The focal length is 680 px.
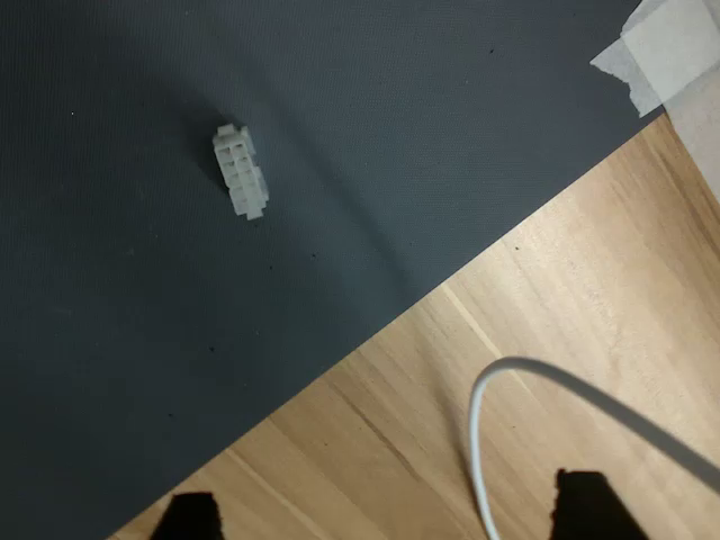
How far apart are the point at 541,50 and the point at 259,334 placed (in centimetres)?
14.6

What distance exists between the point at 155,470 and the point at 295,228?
11.3 cm

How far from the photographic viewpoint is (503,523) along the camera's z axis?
31.1 cm

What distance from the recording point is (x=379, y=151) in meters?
0.245

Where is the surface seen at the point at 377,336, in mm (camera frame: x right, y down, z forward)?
(6, 26, 270)

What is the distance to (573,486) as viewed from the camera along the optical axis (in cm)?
10.2

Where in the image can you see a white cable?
(475, 421)

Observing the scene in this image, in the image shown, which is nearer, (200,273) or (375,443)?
(200,273)

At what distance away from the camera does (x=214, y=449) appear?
274 millimetres

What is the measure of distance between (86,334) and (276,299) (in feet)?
0.227

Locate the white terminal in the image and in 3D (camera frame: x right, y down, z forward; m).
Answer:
(242, 170), at (-0.038, -0.032, 0.216)

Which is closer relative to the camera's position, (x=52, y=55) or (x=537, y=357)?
(x=52, y=55)

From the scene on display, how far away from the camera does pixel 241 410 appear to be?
0.271 metres

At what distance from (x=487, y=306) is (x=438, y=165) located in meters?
0.062

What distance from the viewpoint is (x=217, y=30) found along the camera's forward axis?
223 mm

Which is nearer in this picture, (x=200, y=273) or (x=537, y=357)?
(x=200, y=273)

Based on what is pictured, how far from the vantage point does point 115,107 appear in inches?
8.90

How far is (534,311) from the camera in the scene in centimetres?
27.8

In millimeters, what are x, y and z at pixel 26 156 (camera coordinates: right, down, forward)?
(-110, -38, 227)
